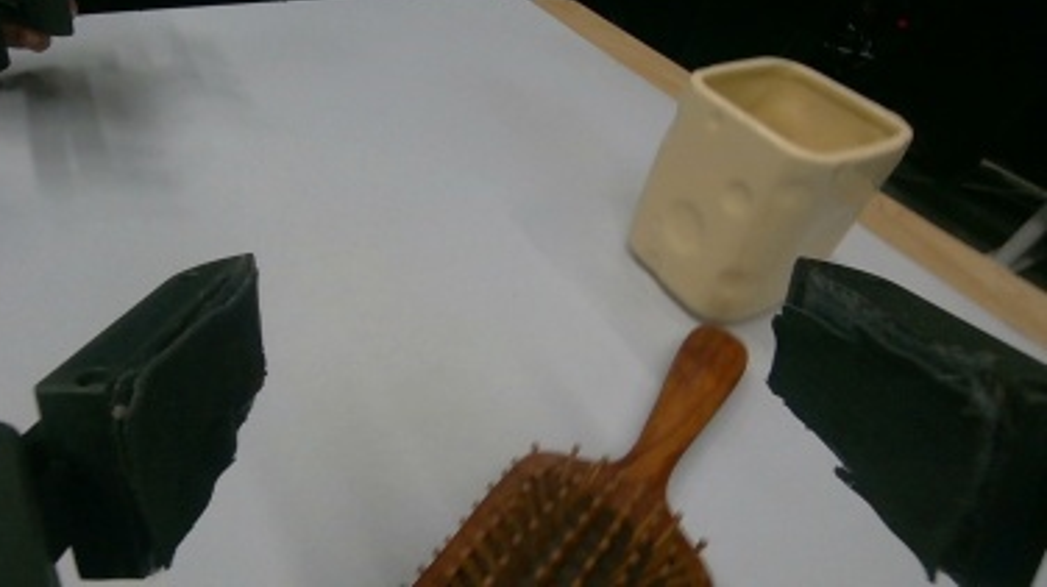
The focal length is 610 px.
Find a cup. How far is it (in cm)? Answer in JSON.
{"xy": [758, 185], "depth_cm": 26.4}
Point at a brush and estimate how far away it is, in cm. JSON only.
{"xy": [619, 510], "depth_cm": 22.1}
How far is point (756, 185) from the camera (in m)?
0.27
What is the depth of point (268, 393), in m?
0.26
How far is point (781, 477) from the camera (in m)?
0.26
